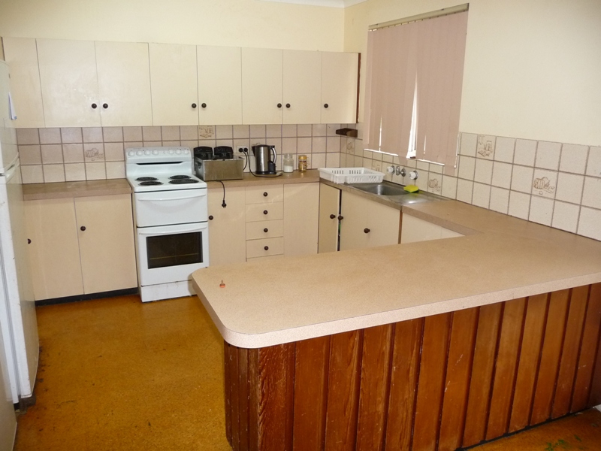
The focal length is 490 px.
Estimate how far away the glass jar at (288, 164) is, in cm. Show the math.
Edge pixels: (288, 153), (288, 173)
True size: about 17.9 cm
Size in the image = 173 - 153 = 20 px
Depth = focal length * true size / size in the image = 490 * 17.9 / 20 = 438.6 cm
